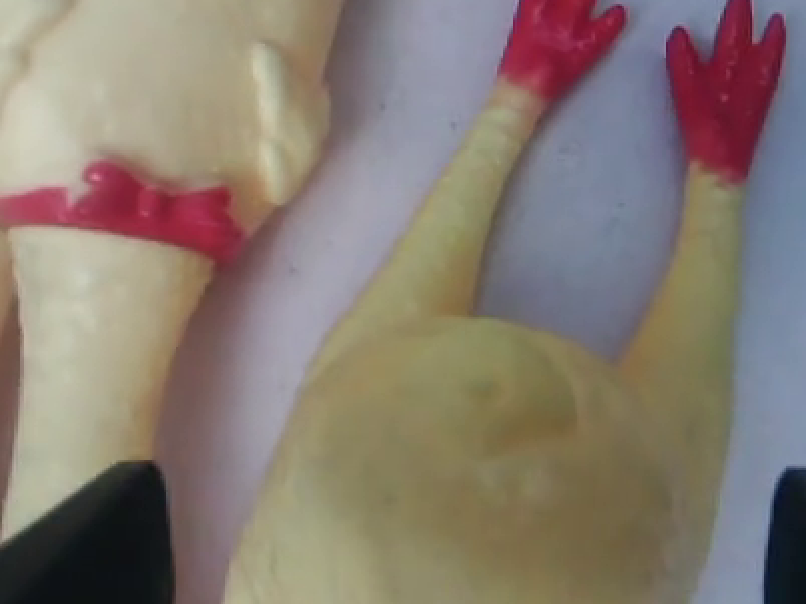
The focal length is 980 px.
Suppose the red feet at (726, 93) is to be moved into the chicken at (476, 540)'s column of the photo. Is the needed shift toward the left?
Answer: yes
If this photo were mirrored horizontally, which would appear on the right, the red feet or the chicken?
Answer: the chicken
If a waterline drawn on the image rose steadily from its bottom edge, which of the red feet or the chicken would it reach first?
Answer: the chicken
